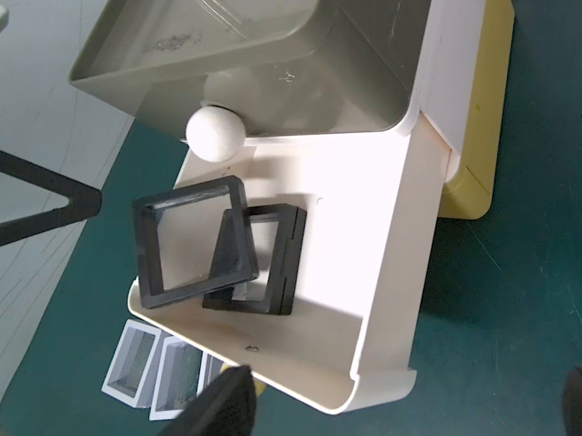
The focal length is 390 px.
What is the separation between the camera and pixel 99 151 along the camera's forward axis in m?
0.759

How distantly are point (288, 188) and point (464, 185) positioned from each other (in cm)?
13.9

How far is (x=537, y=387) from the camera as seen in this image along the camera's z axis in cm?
23.1

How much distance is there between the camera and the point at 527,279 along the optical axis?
0.250 metres

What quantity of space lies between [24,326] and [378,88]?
2.313 feet

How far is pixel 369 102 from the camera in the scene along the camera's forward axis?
170mm

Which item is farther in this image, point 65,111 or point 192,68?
point 65,111

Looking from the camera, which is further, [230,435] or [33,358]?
[33,358]

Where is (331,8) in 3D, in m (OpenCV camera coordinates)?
(0.015, -0.073, 0.139)

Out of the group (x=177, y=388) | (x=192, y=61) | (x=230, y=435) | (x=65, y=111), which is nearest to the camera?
(x=230, y=435)

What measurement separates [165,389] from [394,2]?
0.413m

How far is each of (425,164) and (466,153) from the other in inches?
2.08

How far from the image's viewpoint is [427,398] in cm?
27.8

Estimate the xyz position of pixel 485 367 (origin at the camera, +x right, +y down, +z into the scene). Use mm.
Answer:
(134, 97, 256)

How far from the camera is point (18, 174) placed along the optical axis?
0.827ft

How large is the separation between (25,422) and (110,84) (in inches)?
20.51

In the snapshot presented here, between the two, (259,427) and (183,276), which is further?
(259,427)

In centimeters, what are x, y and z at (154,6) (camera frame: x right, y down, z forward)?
(-7.7, -11.8, 24.9)

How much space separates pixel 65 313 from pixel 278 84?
0.579 metres

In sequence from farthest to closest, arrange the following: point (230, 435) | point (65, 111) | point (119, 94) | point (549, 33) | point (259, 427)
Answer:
point (65, 111), point (259, 427), point (549, 33), point (119, 94), point (230, 435)

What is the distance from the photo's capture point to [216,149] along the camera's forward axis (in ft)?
0.724

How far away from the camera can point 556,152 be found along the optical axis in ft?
0.843

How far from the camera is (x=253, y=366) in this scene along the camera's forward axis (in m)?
0.226
